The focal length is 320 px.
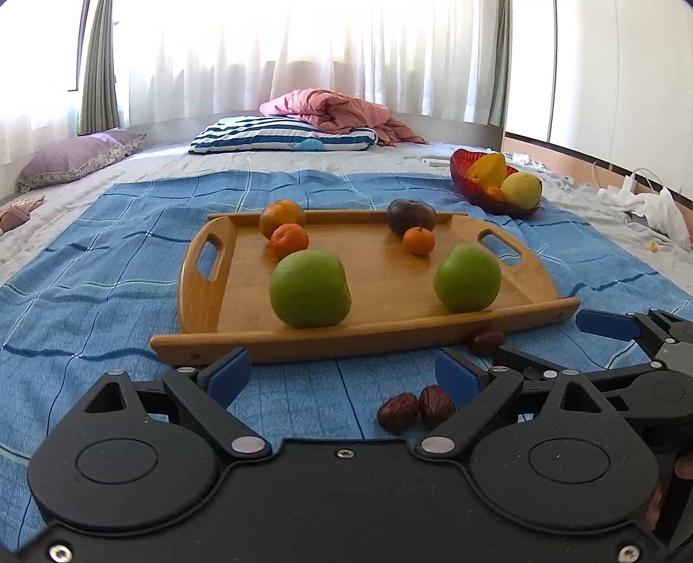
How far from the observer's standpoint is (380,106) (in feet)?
4.626

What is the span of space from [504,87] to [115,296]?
2.083 meters

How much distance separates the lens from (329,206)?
478mm

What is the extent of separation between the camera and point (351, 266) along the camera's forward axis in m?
0.336

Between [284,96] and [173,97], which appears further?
[173,97]

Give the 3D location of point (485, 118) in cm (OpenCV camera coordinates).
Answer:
(87.0, -95.6, 171.2)

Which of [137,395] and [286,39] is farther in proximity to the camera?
[286,39]

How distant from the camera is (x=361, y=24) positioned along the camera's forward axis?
4.416 feet

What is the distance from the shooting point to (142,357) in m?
0.195

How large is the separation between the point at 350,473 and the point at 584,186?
1.344 meters

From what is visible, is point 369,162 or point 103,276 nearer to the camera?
point 103,276

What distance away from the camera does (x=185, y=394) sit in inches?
3.05

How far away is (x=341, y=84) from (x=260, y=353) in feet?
5.555

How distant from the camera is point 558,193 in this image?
31.80 inches

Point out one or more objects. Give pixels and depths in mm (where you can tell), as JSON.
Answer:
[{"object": "cloth", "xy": [108, 269], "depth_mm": 295}, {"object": "tray", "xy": [390, 323]}]

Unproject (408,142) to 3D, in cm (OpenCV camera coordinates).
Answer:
(31.5, -64.8, 149.5)

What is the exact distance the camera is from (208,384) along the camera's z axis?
9.6 centimetres

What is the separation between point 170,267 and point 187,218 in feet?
0.399
